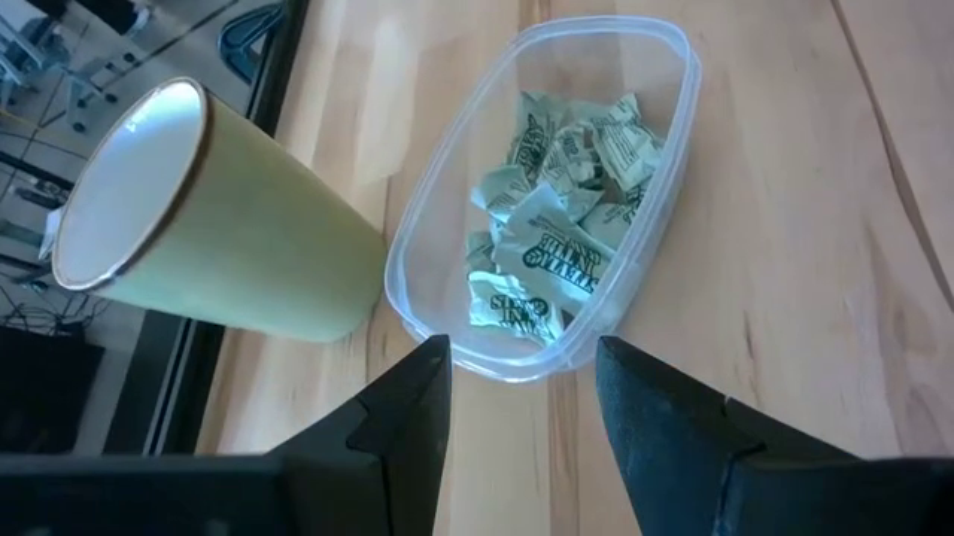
fingertip offset to the green-and-white packet at (547, 252) (millimetres; count left and down and forward as positive): (-14, -2, +72)
fingertip offset to the cup at (206, 235) (millimetres; positive means left and down and forward): (+111, -8, +72)
